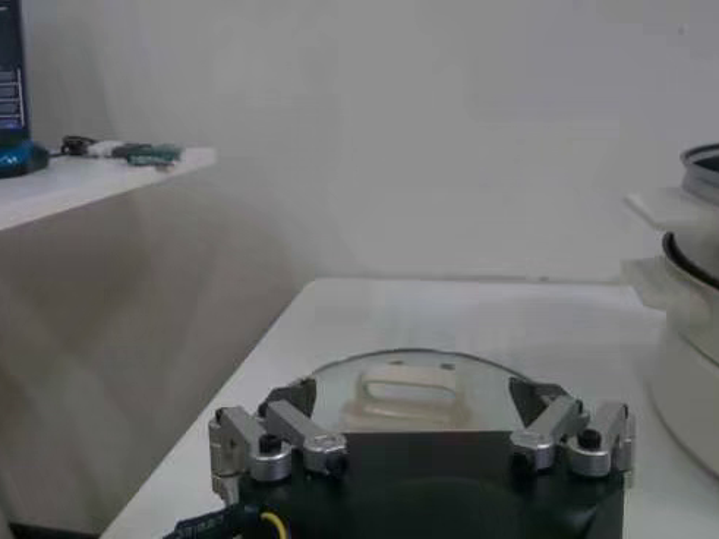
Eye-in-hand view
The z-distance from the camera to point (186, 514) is 0.35 m.
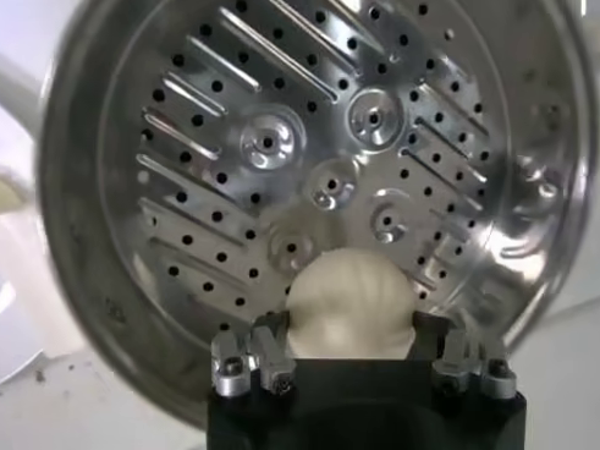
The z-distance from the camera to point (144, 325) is 0.24 m.
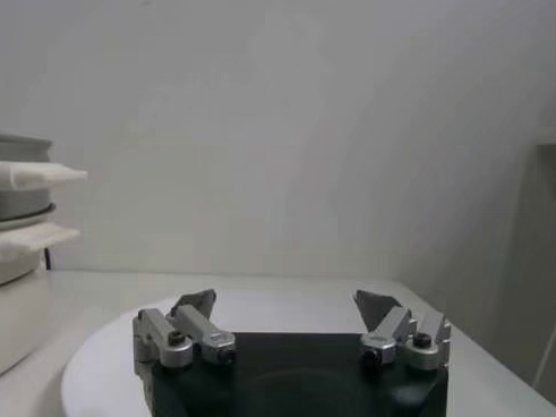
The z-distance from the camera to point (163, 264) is 0.67 m.
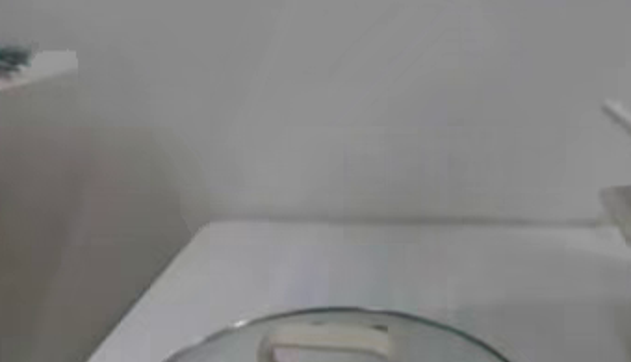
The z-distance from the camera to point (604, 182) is 0.66 m.
